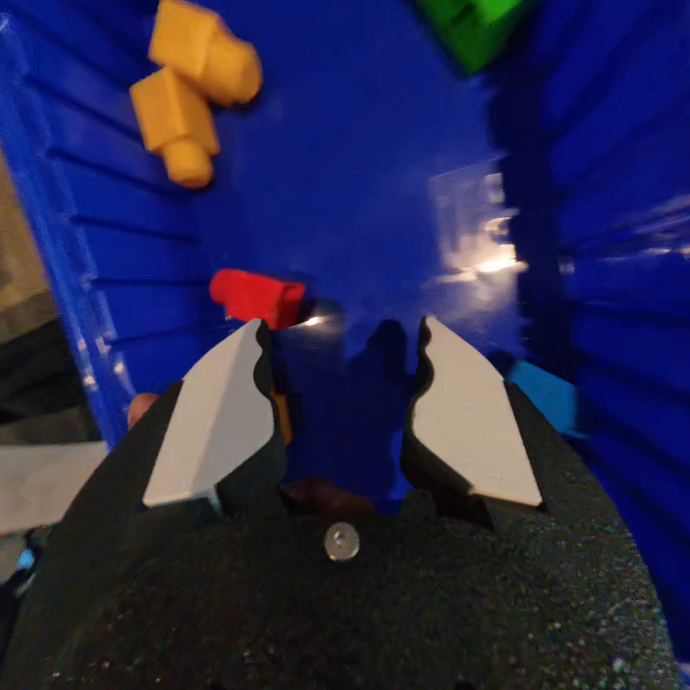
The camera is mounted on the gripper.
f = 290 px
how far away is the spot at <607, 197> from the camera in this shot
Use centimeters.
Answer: Around 12.7 cm
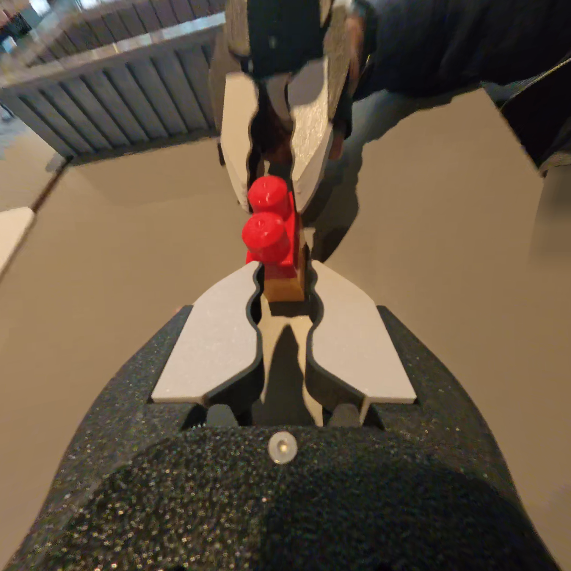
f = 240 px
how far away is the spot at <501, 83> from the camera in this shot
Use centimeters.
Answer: Around 28.6 cm
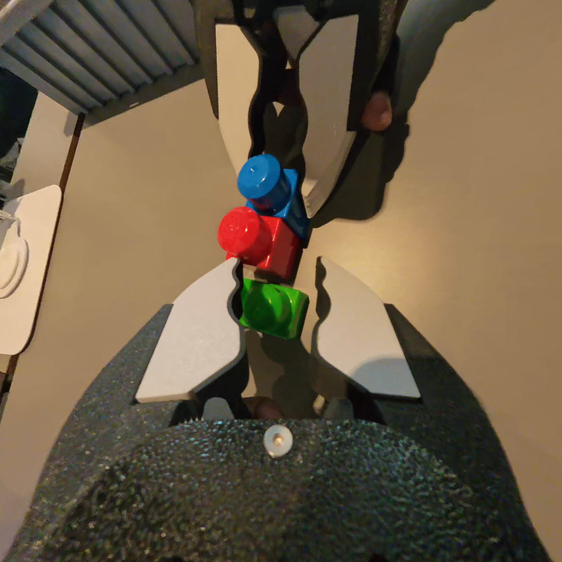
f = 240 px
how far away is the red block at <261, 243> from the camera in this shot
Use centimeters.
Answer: Around 12.9 cm
